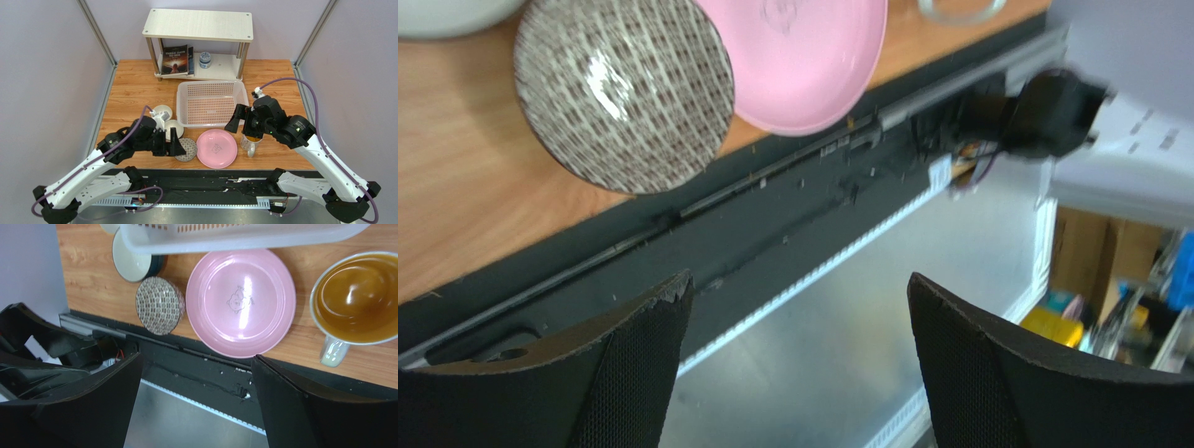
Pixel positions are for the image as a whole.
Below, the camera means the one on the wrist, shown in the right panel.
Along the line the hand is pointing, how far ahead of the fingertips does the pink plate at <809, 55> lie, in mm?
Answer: 263 mm.
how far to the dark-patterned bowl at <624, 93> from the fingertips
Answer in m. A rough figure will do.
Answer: 0.15 m.
